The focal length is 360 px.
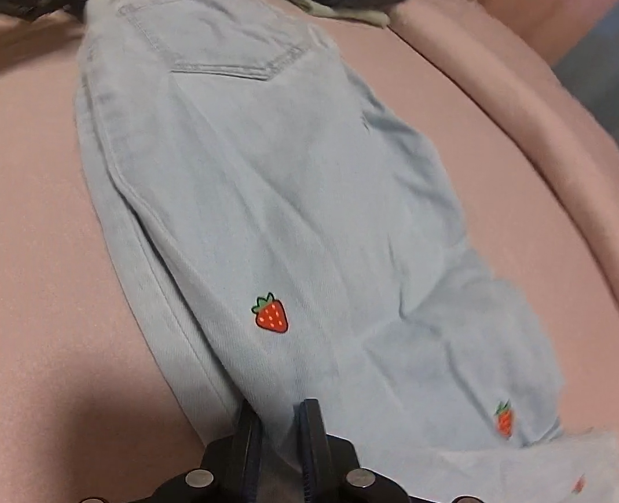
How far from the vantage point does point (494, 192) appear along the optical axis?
0.298 m

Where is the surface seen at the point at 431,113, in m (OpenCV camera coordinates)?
(0.124, -0.144, 0.335)

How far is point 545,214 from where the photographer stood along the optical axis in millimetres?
351

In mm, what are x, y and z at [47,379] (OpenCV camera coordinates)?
(-81, 36, 84)

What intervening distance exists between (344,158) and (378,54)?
0.286 m

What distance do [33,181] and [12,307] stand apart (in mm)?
59

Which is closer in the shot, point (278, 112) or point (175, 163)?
point (175, 163)

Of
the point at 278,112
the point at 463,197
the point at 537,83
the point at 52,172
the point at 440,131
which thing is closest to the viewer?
the point at 52,172

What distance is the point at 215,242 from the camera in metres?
0.134

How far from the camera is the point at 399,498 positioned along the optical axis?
6.2 cm

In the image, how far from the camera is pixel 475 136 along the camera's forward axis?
365 mm

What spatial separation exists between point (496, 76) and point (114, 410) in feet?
1.848

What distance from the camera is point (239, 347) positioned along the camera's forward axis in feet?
0.375

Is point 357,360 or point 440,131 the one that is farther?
point 440,131

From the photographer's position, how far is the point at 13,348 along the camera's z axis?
84mm

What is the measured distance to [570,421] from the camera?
0.612ft

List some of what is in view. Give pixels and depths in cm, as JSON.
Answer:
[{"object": "pants", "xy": [273, 223], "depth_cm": 14.9}]

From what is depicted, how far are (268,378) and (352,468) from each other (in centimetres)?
4.5
